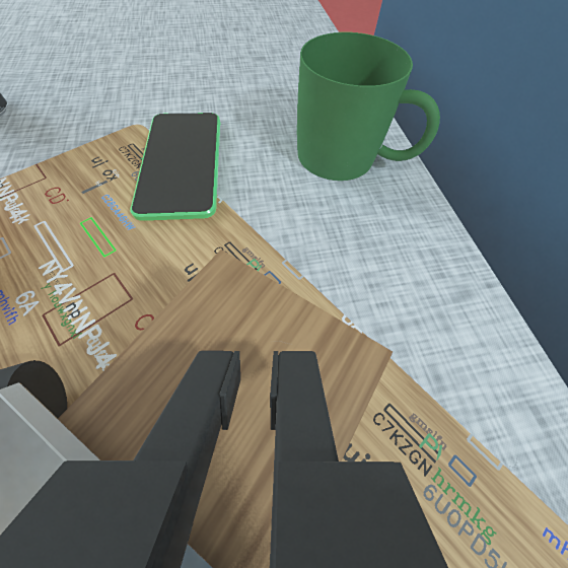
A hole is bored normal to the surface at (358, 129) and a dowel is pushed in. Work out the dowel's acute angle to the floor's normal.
~89°
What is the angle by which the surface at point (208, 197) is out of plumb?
~88°
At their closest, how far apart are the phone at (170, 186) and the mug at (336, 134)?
~8.3 cm
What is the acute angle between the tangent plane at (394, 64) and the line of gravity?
~0°
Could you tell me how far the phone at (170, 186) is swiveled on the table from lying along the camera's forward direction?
~8°
